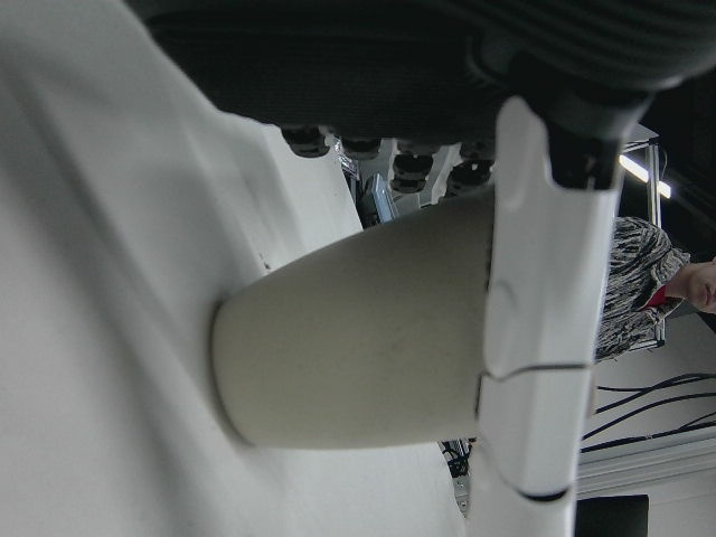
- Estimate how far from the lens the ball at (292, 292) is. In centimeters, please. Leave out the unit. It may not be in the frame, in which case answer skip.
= skip
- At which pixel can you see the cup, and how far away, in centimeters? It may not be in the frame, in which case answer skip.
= (358, 335), 13.0 centimeters
